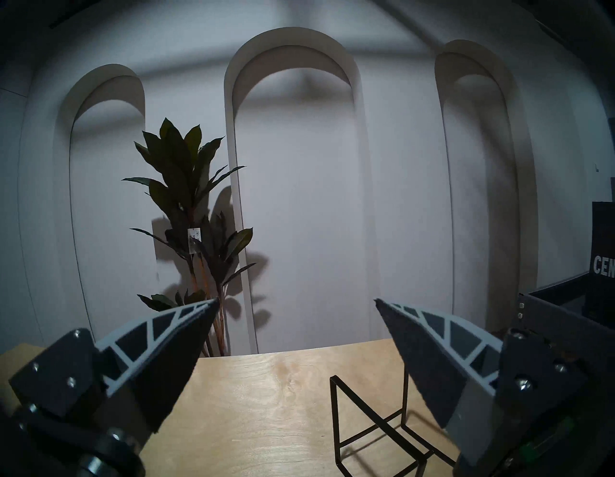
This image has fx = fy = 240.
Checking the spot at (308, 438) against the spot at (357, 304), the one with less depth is the spot at (308, 438).
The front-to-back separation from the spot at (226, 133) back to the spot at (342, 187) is 0.2 meters.
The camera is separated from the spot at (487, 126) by 1.5 meters.
